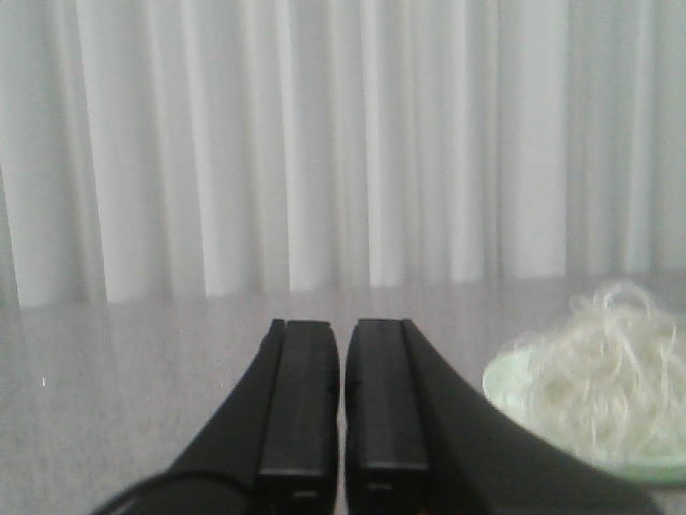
Operator: Tell me the distance from the viewpoint to pixel (301, 153). Answer in inches. Answer in JSON.
Robot: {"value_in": 31.3}
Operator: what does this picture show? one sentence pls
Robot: A wrist-camera view of a black two-finger gripper over a grey speckled surface, with a plate of pale stringy noodles to the right and a light curtain behind.
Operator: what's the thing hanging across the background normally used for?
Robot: Blocking light or a view
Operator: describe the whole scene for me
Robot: A grey speckled surface stretches back to a pleated, pale grey curtain. On the right is a light green plate piled with thin, whitish noodle-like strands. Two dark gripper fingers reach in from the bottom center, with a dark cable-like curve beside them at the lower left.
